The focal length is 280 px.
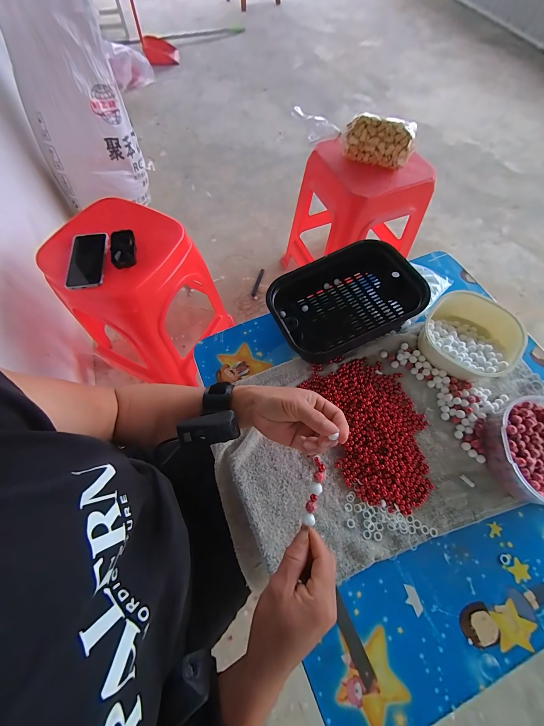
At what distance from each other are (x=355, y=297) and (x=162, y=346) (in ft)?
1.81

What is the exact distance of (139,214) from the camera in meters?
0.72

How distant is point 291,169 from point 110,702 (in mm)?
2028

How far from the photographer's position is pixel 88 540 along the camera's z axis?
204mm

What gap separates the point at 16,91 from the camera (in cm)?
98.0

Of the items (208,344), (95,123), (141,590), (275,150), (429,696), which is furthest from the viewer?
(275,150)

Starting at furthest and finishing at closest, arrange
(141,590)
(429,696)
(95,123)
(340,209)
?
1. (95,123)
2. (340,209)
3. (429,696)
4. (141,590)

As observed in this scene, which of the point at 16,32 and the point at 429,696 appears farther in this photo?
the point at 16,32

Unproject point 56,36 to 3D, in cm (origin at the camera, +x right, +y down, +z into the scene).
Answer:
(-63.9, -96.7, 82.0)

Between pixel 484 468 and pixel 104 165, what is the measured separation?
1.54m

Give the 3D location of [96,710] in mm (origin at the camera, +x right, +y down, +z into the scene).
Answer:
(-107, 212, 169)

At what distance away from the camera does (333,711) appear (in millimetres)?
328

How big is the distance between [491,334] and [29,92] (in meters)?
1.56

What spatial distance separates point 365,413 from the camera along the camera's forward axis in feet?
1.49

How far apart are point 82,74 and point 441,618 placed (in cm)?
162.2

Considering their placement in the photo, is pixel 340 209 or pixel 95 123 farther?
pixel 95 123

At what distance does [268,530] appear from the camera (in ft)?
1.32

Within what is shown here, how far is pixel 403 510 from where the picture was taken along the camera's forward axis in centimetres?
40.4

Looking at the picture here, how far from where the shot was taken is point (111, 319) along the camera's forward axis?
2.394 ft

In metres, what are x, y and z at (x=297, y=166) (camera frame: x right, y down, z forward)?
(0.153, -1.165, 1.638)

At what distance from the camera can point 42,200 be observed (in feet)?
3.75

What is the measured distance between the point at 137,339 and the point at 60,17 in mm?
960

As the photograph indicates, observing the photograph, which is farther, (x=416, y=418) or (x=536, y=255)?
(x=536, y=255)
